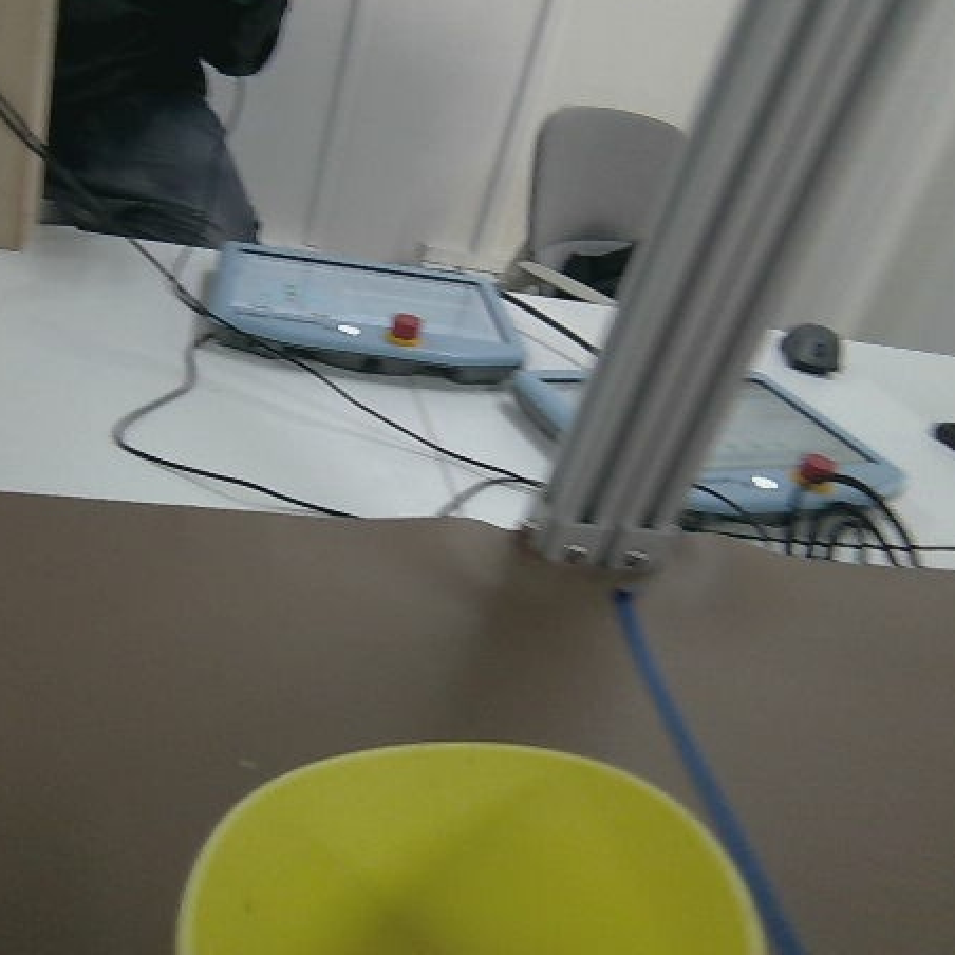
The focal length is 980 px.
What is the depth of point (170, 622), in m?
0.384
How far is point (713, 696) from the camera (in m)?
0.413
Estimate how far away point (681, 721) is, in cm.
39.4
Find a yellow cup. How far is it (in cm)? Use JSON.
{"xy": [423, 848], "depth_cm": 16.7}
